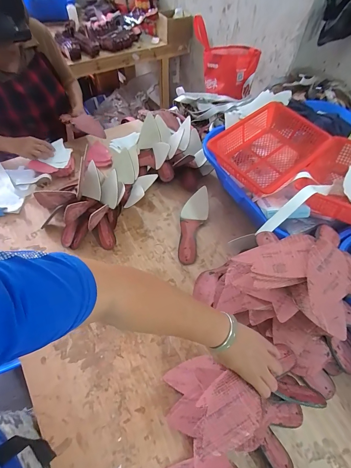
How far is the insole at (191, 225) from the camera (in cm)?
81.0
